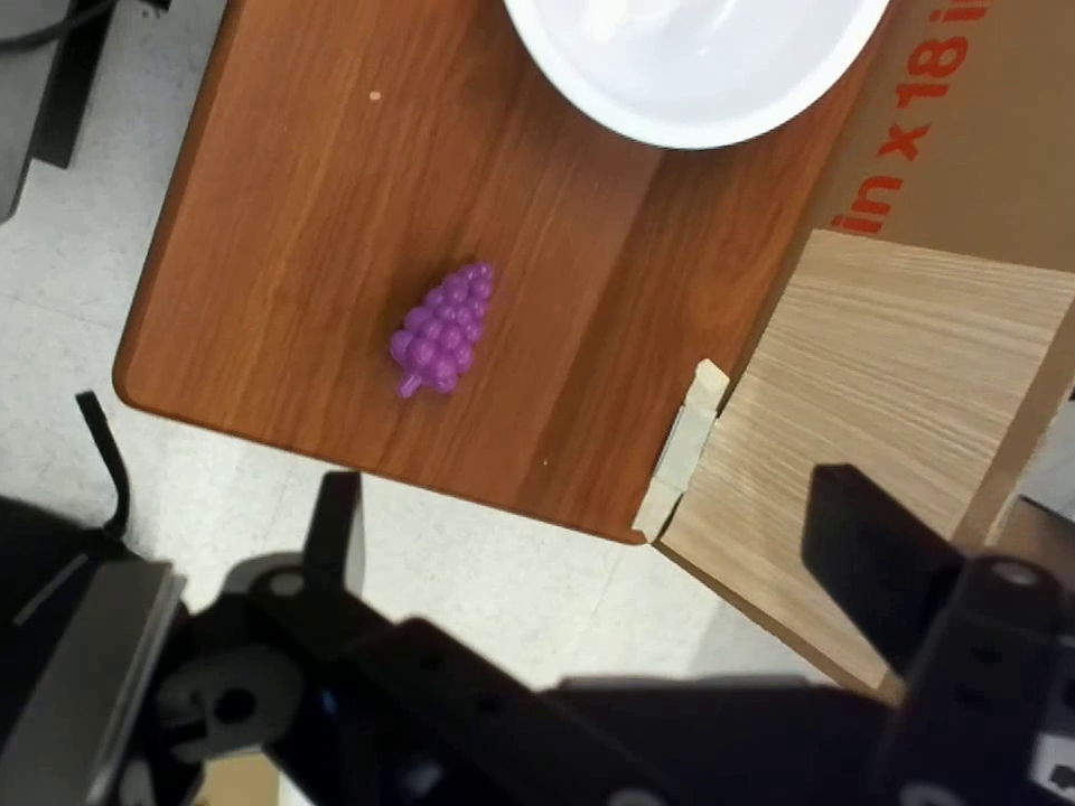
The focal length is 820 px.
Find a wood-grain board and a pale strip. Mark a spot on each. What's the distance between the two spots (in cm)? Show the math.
Wood-grain board: pixel (905, 348), depth ≈ 44.6 cm
Pale strip: pixel (681, 455), depth ≈ 52.0 cm
Offset in the image plane ≈ 11.8 cm
Depth offset = 52.0 - 44.6 = 7.4 cm
Total distance = √(offset in the image plane² + depth offset²) = √(11.8² + 7.4²) = 13.9 cm
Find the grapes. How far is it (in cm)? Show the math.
Position in the image: (443, 330)
Opposite edges: (399, 396), (491, 267)
Apparent size = √((491 - 399)² + (396 - 267)²) = 158 px
Physical size ≈ 8.5 cm
Distance from the camera = focal length · physical size / apparent size = 820 · 8.5 / 158 = 44.1 cm
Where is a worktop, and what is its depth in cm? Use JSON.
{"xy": [268, 258], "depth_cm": 41.9}
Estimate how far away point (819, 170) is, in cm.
49.2
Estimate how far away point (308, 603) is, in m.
0.11
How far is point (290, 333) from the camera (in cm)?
43.3
